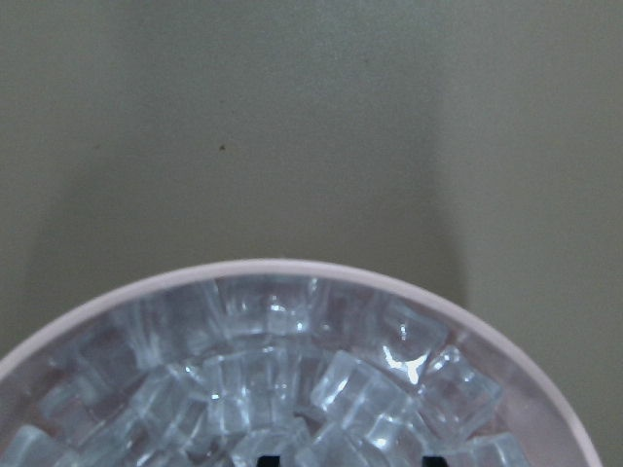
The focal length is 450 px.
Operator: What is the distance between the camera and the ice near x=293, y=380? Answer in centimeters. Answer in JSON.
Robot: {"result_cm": 16.2}
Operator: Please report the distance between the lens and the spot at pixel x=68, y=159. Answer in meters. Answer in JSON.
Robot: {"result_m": 0.199}
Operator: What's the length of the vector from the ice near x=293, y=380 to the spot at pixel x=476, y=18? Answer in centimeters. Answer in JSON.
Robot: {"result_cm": 17.3}
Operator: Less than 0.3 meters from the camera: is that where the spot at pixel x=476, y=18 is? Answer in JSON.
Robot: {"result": true}
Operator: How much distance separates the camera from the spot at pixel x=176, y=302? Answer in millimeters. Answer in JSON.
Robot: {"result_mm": 159}
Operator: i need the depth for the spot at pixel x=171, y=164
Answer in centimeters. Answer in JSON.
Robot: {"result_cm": 20.1}
